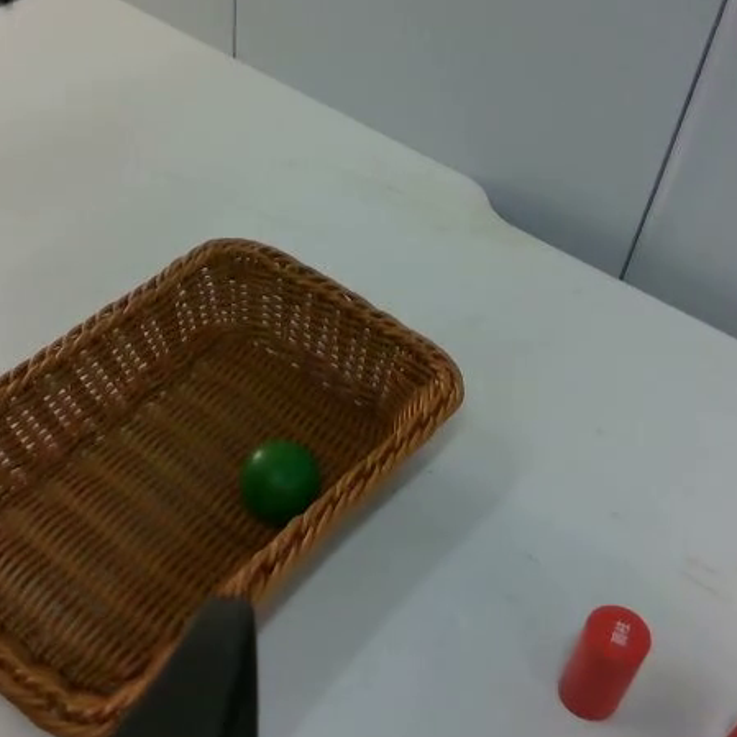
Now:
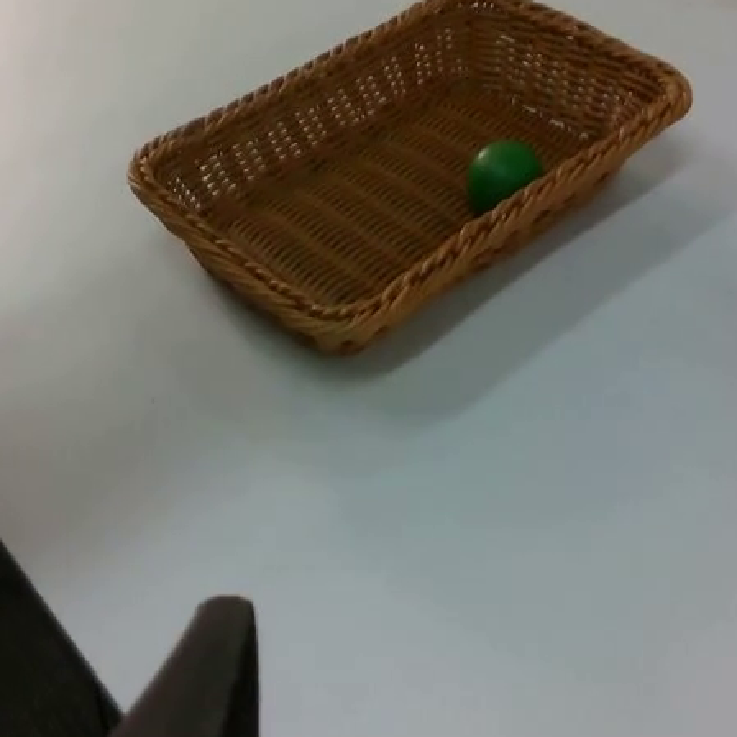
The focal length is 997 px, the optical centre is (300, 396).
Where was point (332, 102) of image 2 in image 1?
[86, 379]
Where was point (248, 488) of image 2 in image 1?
out of view
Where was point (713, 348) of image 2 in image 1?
[504, 676]
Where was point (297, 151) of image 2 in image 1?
[48, 437]
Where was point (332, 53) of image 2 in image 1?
[84, 327]
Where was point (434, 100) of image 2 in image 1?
[200, 356]
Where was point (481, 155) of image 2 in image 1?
[257, 456]
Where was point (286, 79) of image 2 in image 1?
[32, 364]
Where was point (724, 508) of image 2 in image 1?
out of view
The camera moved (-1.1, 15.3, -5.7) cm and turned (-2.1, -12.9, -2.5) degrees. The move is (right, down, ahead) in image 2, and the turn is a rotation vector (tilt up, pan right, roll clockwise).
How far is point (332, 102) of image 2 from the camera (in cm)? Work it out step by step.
In image 1: (86, 379)
Lens distortion: small
Corrected for the turn = (86, 379) rotated by (2.1, 12.9, 2.5) degrees = (315, 339)
Shift in y = 339 - 102 = 237 px
Pixels from centre = 339 - 396 = -57 px
Depth = (focal length * move down - pixels from centre * move ahead) / shift = (997 * 15.3 - (-57) * (-5.7)) / 237 = (15254.1 - 324.9) / 237 = 14929.2 / 237 = 63.0 cm
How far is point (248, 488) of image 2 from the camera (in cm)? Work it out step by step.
In image 1: out of view, so can't triangulate
Estimated depth ≈ 48.9 cm
